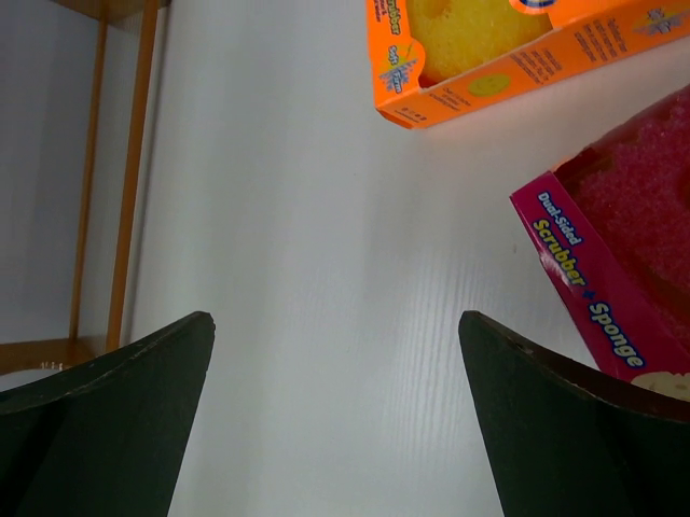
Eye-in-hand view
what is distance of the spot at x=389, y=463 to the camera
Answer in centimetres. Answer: 25.0 cm
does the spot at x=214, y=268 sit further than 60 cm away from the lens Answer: no
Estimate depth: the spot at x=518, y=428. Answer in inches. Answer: 4.0 in
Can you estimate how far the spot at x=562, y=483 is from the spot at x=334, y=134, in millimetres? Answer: 253 mm
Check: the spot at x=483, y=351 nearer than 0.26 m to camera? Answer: yes
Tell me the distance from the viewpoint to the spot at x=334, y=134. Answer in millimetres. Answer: 292 mm
